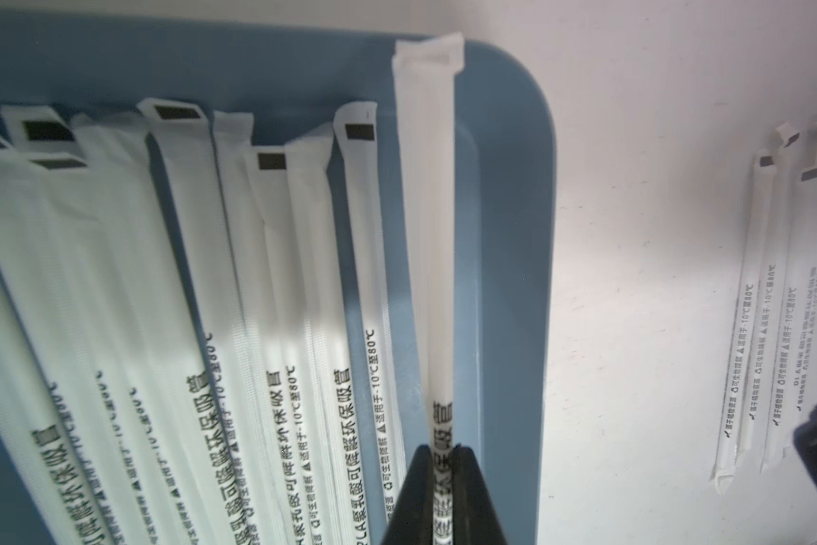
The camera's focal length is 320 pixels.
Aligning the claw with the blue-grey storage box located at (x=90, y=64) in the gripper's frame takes 8.5 cm left and 9.7 cm up.
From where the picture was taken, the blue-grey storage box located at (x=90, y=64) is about 7.5 cm away.
